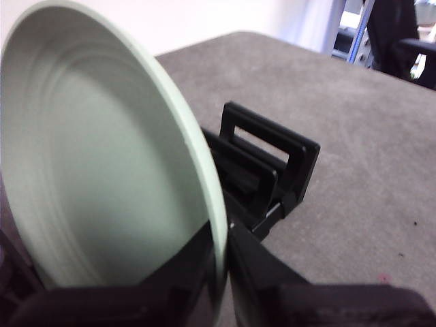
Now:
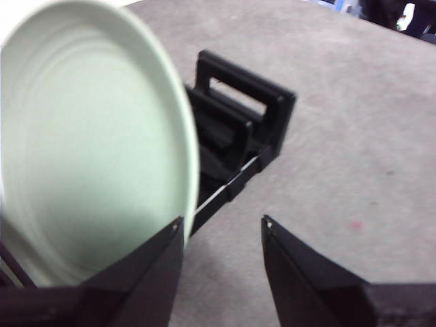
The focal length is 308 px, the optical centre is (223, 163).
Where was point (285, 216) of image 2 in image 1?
[310, 266]
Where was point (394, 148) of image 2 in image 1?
[417, 198]
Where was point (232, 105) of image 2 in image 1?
[256, 153]
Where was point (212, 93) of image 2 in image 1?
[237, 141]
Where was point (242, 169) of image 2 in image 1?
[266, 216]
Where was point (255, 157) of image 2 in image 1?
[279, 204]
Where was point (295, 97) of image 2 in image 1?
[318, 147]
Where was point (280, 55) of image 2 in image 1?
[299, 104]
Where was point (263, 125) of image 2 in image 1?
[286, 173]
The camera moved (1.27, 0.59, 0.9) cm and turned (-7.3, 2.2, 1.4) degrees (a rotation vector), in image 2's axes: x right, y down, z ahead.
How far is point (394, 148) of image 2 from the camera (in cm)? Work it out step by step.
Match in image 1: (417, 198)
Lens distortion: small
Corrected for the turn = (417, 198) rotated by (7.3, -2.2, -1.4) degrees = (400, 154)
Disparity in x = 400 - 394 = 6 px, too small to triangulate
Estimated depth ~ 36.2 cm
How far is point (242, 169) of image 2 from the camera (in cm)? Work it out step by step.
Match in image 1: (266, 216)
Lens distortion: small
Corrected for the turn = (266, 216) rotated by (7.3, -2.2, -1.4) degrees = (254, 175)
Disparity in x = 254 - 242 = 12 px
Pixels from centre = 254 - 223 = 31 px
Depth = (focal length * move right - pixels from centre * move ahead) / disparity = (308 * 1.27 - 31 * 0.9) / 12 = (391.16 - 27.9) / 12 = 363.26 / 12 = 30.3 cm
